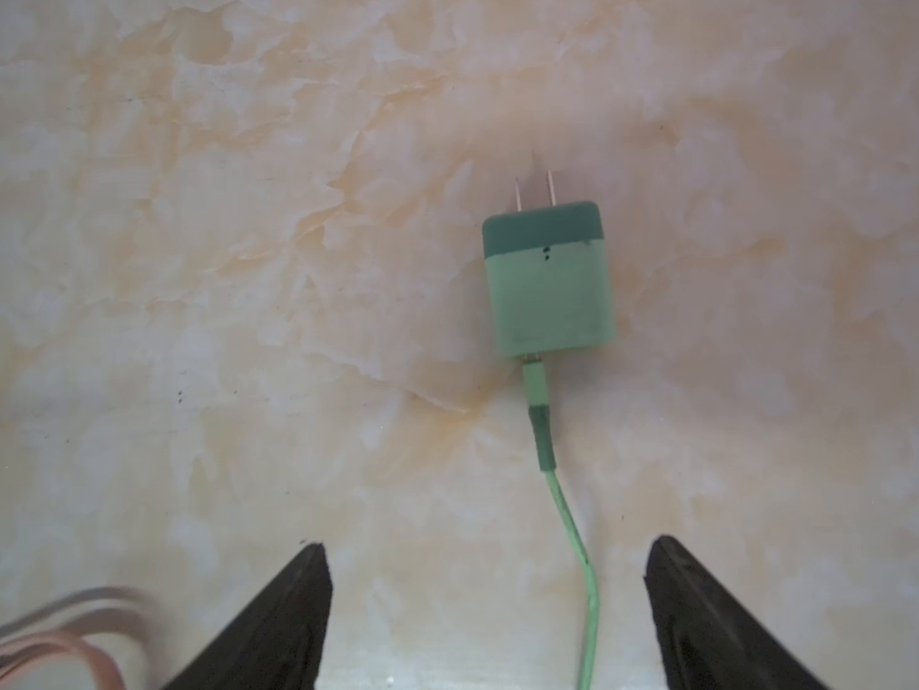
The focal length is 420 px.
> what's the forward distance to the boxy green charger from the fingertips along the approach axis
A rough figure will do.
I'd say 7 cm.
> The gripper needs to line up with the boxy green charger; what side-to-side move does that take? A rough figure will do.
Something like 2 cm right.
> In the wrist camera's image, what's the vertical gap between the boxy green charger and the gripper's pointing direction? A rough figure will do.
Move 5 cm up.
